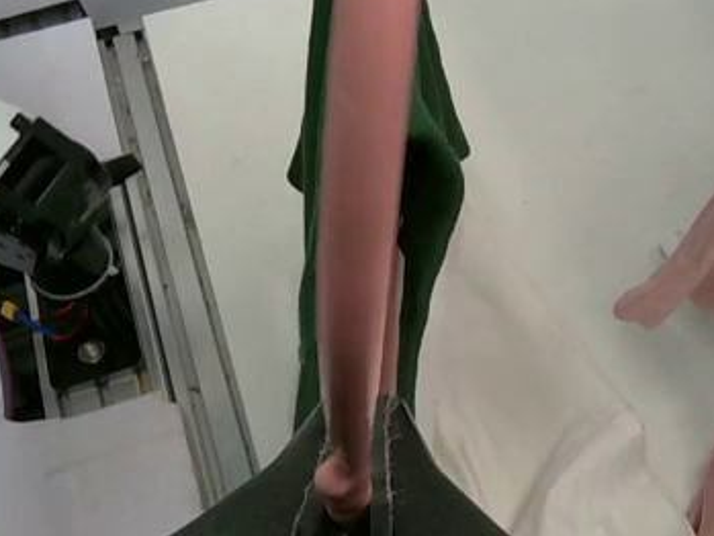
Query: How far off is pixel [221, 295] from whoever took this picture in cm? Leave out the unit.
Result: 63.9
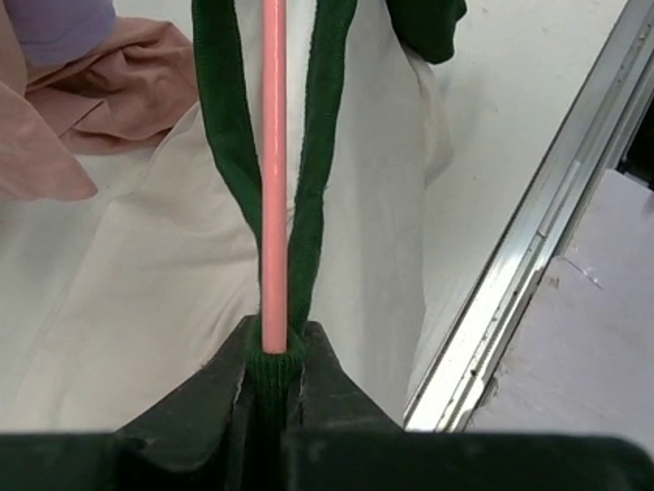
Query: How far off is pixel [165, 289] from whoever took this picture in cm? Leave out the unit.
Result: 46.8
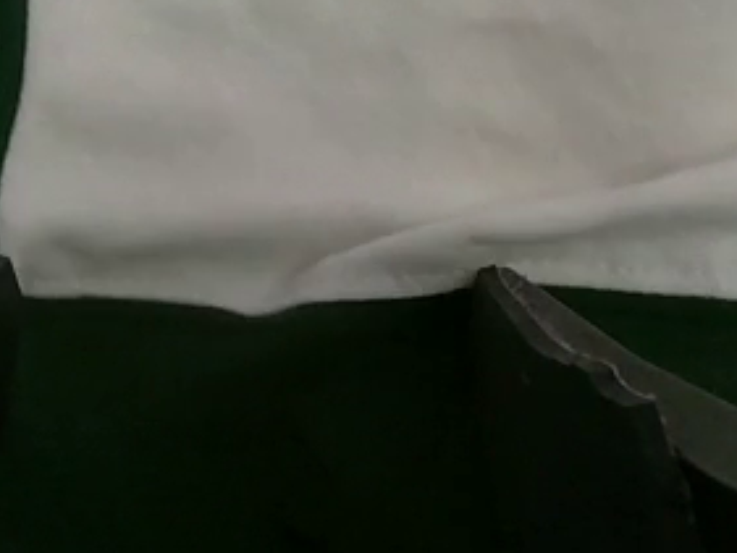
Query: How far off is pixel [384, 491] from whoever took this picture in cm? Leave out the unit.
Result: 15.9
